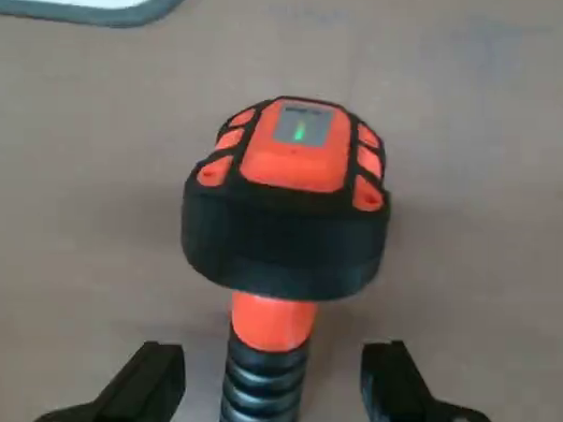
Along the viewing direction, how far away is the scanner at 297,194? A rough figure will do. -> 0.12 m
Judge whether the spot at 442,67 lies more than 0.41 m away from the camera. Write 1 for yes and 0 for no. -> 0
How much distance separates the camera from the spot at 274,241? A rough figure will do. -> 0.11 m
